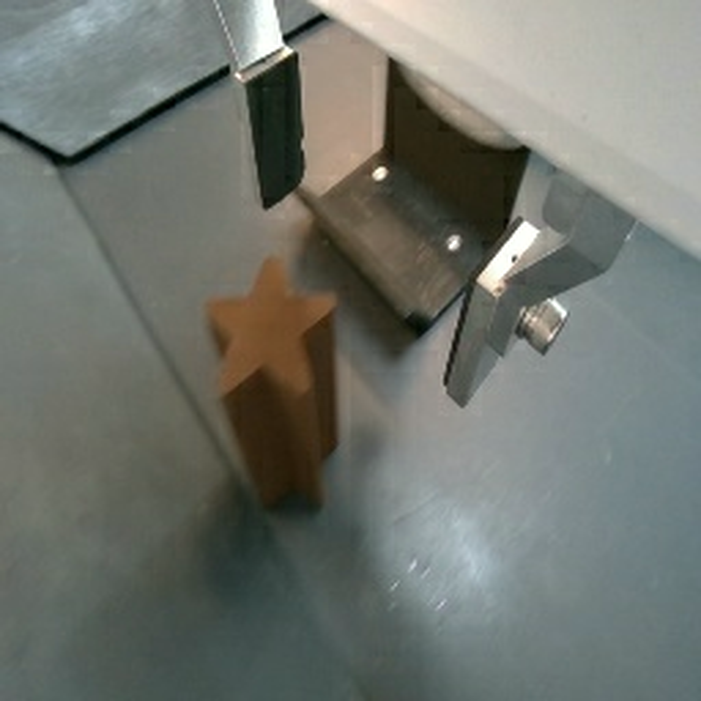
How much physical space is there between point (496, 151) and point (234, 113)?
0.244 m

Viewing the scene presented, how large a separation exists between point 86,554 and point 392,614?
14.3 centimetres

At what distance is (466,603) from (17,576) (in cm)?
19.6

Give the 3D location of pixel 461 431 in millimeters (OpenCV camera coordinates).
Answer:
(72, 37, 260)

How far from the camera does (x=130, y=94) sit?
38.3 centimetres

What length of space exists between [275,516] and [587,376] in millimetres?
207

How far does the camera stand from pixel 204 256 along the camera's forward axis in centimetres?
32.4

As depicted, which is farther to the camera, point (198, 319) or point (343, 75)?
point (343, 75)

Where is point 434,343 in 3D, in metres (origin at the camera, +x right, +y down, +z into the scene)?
(0.061, -0.003, 0.286)

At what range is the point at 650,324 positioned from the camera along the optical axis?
0.948 feet

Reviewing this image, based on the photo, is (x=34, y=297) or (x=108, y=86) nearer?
(x=34, y=297)

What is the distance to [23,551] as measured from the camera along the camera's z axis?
0.155 m

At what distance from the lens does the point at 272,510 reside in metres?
0.242

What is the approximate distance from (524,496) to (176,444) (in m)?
0.195

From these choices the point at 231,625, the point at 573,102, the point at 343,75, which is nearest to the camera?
the point at 573,102

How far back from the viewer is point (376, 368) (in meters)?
0.280

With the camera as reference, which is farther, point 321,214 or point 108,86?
point 108,86

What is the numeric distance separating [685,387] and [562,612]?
0.144 metres

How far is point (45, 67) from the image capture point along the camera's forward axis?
0.356 m

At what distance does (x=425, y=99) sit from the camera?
0.302 meters

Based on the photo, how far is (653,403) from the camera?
26.4 cm

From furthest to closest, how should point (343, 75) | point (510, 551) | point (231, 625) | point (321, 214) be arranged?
point (343, 75) → point (321, 214) → point (510, 551) → point (231, 625)

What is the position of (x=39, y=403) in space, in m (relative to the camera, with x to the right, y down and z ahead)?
(-0.142, 0.019, 0.199)
